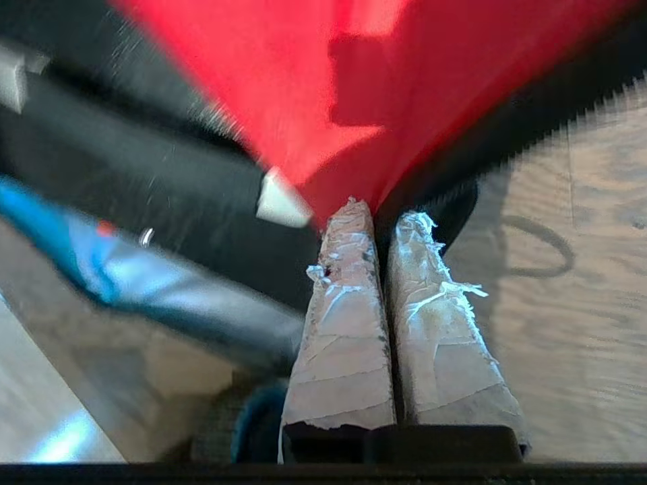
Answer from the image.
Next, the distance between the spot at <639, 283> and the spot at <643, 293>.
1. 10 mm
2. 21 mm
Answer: 1
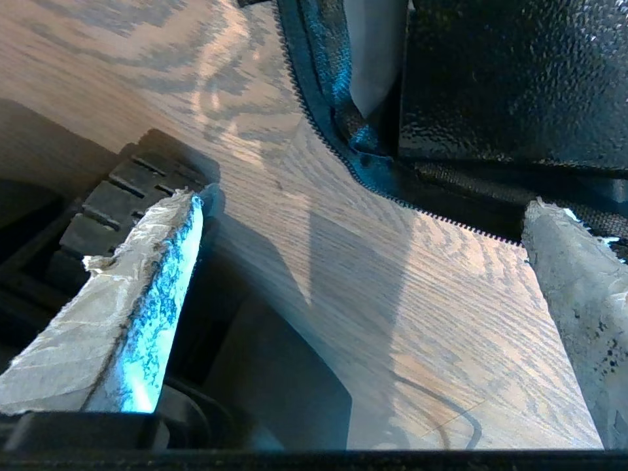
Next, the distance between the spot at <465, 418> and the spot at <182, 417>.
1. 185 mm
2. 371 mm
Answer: 2
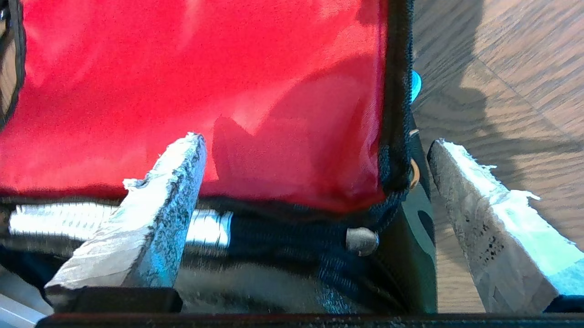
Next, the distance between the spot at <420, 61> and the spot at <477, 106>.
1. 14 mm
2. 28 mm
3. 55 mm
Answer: 3
